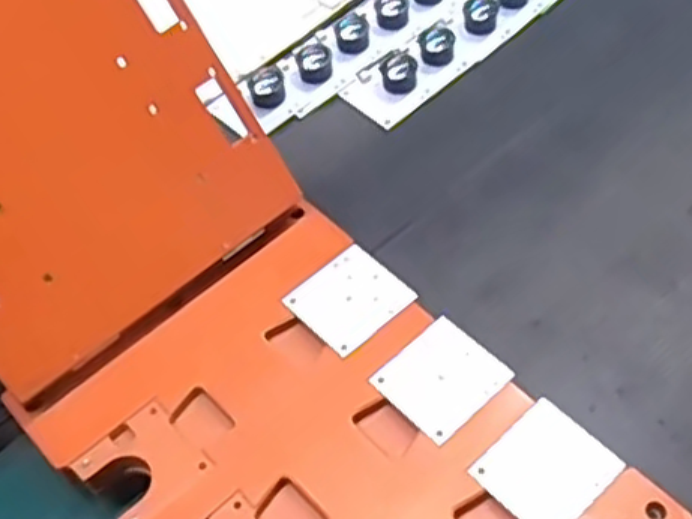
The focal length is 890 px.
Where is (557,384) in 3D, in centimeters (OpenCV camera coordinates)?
(9.9, 5.9, 41.4)

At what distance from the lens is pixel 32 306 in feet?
1.270

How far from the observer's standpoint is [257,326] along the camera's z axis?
41.5cm

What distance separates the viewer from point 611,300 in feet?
1.435

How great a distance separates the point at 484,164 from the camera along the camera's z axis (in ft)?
1.624

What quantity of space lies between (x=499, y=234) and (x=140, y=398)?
0.641 ft

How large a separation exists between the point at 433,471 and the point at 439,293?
0.107 meters

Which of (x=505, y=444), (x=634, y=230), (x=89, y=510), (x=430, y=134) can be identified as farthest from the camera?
(x=430, y=134)

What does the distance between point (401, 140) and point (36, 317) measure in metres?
0.225

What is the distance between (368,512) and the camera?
1.173ft

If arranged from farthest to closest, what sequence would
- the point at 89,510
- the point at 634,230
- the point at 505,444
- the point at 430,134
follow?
the point at 430,134
the point at 634,230
the point at 89,510
the point at 505,444

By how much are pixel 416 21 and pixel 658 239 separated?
21.3 centimetres

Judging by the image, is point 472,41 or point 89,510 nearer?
point 89,510

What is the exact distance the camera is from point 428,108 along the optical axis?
52.7cm

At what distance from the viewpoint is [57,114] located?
1.278ft

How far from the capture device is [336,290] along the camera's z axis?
423 millimetres

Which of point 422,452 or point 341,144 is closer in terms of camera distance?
point 422,452

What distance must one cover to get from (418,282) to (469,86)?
0.508 feet

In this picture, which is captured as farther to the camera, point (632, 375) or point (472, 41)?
point (472, 41)

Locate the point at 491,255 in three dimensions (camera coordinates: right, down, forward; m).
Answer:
(0.074, -0.002, 0.452)

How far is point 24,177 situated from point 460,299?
0.681 ft

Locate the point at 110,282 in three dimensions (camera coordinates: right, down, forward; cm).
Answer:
(-10.5, 1.0, 40.4)

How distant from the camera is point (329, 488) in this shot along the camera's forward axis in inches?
14.41
